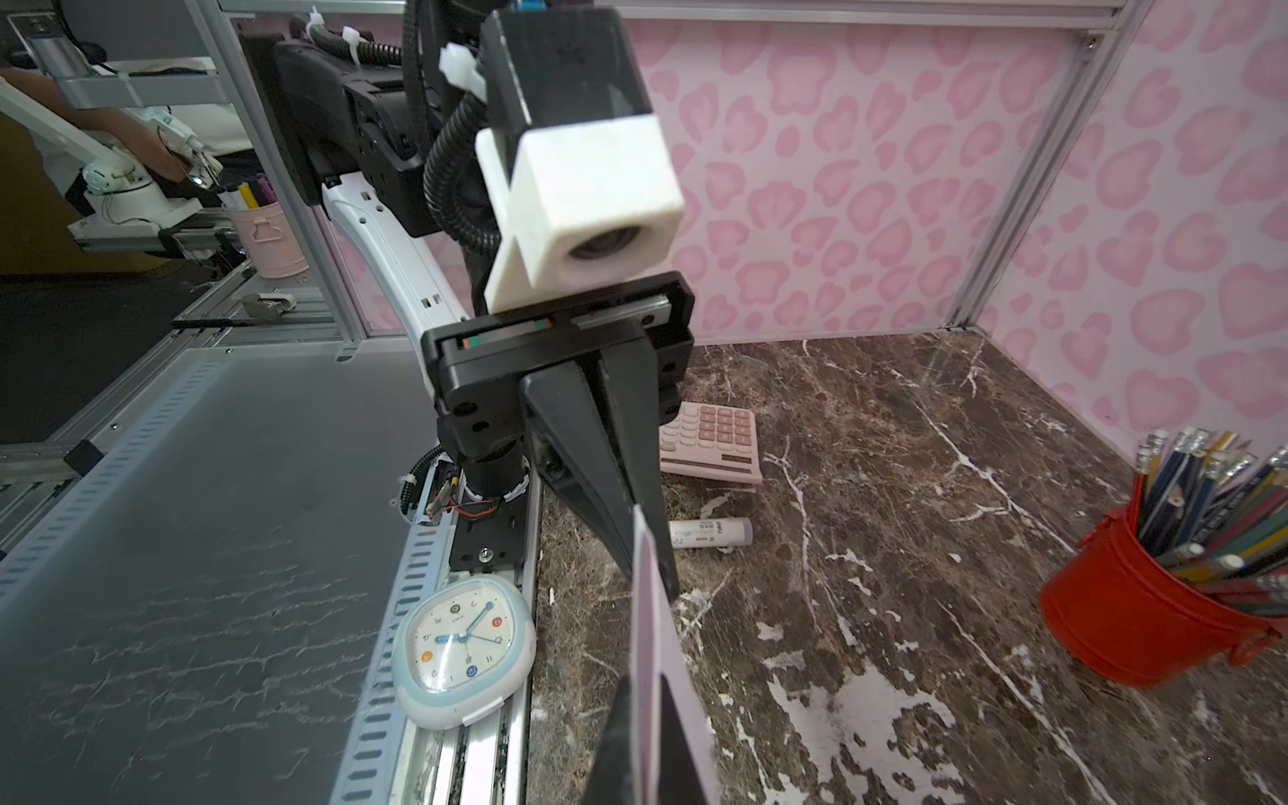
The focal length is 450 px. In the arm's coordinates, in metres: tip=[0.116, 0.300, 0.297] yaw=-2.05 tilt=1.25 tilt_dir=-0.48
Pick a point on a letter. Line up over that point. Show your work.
Letter: pixel (651, 628)
Going straight down, the gripper lands: below the picture
Offset right in the picture ≈ 0.003 m
Offset up in the picture ≈ 0.005 m
Picture right, in the arm's axes = (cos(yaw), sin(yaw)) = (cos(-2.05), sin(-2.05)) = (-0.461, -0.887)
Picture up, in the arm's axes = (-sin(yaw), cos(yaw)) = (0.887, -0.461)
Move = offset right × picture right + offset up × picture up = 0.003 × (-0.461, -0.887) + 0.005 × (0.887, -0.461) = (0.003, -0.005) m
Target = tip + move = (0.116, 0.300) + (0.003, -0.005) = (0.119, 0.295) m
Length of the move = √(0.003² + (-0.005)²) = 0.006 m
Lined up before the move (within 0.02 m)? 0.006 < 0.02, so yes
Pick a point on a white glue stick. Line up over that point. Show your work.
White glue stick: pixel (712, 534)
Going straight down, the gripper lands: below the picture
Offset right in the picture ≈ 0.075 m
Offset up in the picture ≈ 0.196 m
Picture right, in the arm's axes = (cos(yaw), sin(yaw)) = (cos(-2.05), sin(-2.05)) = (-0.461, -0.887)
Picture up, in the arm's axes = (-sin(yaw), cos(yaw)) = (0.887, -0.461)
Move = offset right × picture right + offset up × picture up = 0.075 × (-0.461, -0.887) + 0.196 × (0.887, -0.461) = (0.139, -0.157) m
Target = tip + move = (0.116, 0.300) + (0.139, -0.157) = (0.255, 0.143) m
Length of the move = √(0.139² + (-0.157)²) = 0.210 m
Lined up before the move (within 0.02 m)? 0.210 ≥ 0.02, so no
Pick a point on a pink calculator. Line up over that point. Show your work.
Pink calculator: pixel (712, 440)
Going straight down, the gripper lands: below the picture
Offset right in the picture ≈ 0.090 m
Offset up in the picture ≈ 0.314 m
Picture right, in the arm's axes = (cos(yaw), sin(yaw)) = (cos(-2.05), sin(-2.05)) = (-0.461, -0.887)
Picture up, in the arm's axes = (-sin(yaw), cos(yaw)) = (0.887, -0.461)
Move = offset right × picture right + offset up × picture up = 0.090 × (-0.461, -0.887) + 0.314 × (0.887, -0.461) = (0.237, -0.225) m
Target = tip + move = (0.116, 0.300) + (0.237, -0.225) = (0.353, 0.075) m
Length of the move = √(0.237² + (-0.225)²) = 0.327 m
Lined up before the move (within 0.02 m)? 0.327 ≥ 0.02, so no
